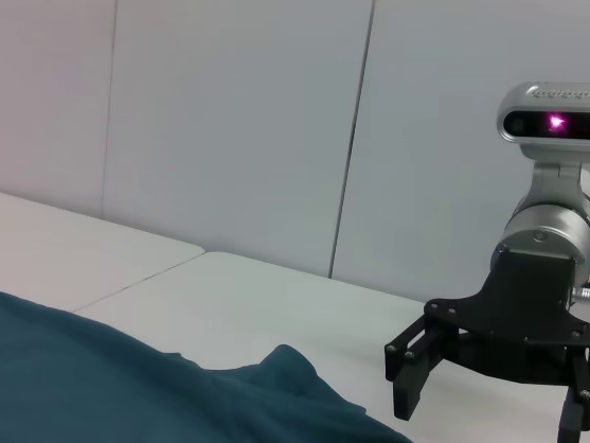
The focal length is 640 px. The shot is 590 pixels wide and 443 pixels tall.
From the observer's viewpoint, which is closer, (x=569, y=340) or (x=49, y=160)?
(x=569, y=340)

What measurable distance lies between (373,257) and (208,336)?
12.20 inches

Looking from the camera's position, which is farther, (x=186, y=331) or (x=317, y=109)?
(x=317, y=109)

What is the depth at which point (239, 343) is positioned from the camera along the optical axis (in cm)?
64.0

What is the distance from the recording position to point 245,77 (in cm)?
89.0

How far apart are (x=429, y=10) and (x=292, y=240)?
1.155ft

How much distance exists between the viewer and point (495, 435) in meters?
0.55

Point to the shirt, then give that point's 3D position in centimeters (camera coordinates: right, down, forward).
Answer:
(92, 395), at (-15.6, 13.5, 50.3)

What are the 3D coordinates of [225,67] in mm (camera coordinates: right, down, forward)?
(-97, -214, 897)

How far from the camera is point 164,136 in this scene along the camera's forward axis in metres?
0.95

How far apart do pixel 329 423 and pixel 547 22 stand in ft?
1.77

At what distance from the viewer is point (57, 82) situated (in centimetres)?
99.5

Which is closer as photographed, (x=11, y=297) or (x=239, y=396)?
(x=239, y=396)

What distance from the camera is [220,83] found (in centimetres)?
90.4

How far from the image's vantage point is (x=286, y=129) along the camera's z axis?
885 mm

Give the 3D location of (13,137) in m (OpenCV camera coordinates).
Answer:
(-0.451, -0.135, 1.044)

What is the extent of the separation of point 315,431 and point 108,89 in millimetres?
676

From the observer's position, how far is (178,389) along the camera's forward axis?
514mm
